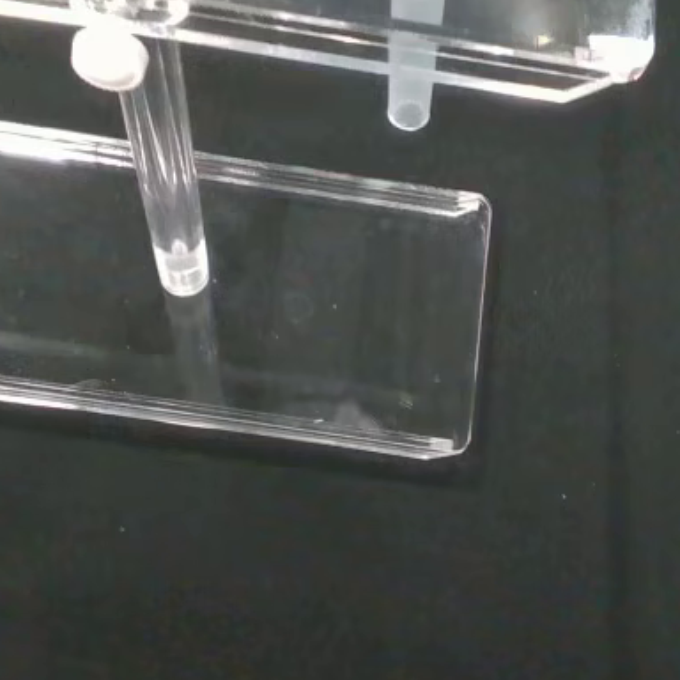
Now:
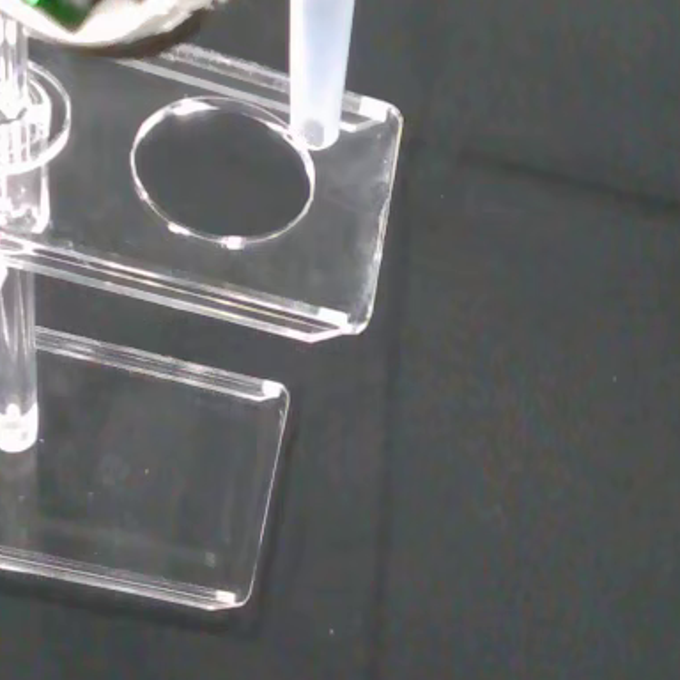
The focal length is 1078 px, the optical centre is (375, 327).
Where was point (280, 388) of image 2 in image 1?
[480, 200]
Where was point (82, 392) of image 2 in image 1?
[253, 224]
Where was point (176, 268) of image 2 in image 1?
[369, 12]
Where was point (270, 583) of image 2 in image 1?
[488, 428]
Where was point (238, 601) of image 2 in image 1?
[456, 448]
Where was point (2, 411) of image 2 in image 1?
[168, 250]
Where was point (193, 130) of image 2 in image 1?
out of view
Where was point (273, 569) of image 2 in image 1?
[491, 410]
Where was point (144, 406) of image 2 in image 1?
[323, 235]
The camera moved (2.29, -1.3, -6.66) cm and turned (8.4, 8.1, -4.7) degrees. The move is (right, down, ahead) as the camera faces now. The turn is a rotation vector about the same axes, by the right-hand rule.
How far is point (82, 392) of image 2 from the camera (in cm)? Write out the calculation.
Same point in image 1: (253, 224)
Lens distortion: small
Without the rotation = (253, 224) rotated by (-8.4, -8.1, 4.7) degrees = (98, 366)
Parallax in y = 366 - 392 = -26 px
Pixels from centre = 366 - 327 = 39 px
Depth = (focal length * move down - pixels from centre * move ahead) / parallax = (1078 * (-1.3) - 39 * (-6.66)) / (-26) = (-1401.4 - (-259.74)) / (-26) = -1141.66 / (-26) = 43.9 cm
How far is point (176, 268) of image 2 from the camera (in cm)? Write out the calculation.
Same point in image 1: (369, 12)
Lens distortion: small
Without the rotation = (369, 12) rotated by (-8.4, -8.1, 4.7) degrees = (237, 170)
Parallax in y = 170 - 268 = -98 px
Pixels from centre = 170 - 327 = -157 px
Depth = (focal length * move down - pixels from centre * move ahead) / parallax = (1078 * (-1.3) - (-157) * (-6.66)) / (-98) = (-1401.4 - 1045.62) / (-98) = -2447.02 / (-98) = 25.0 cm
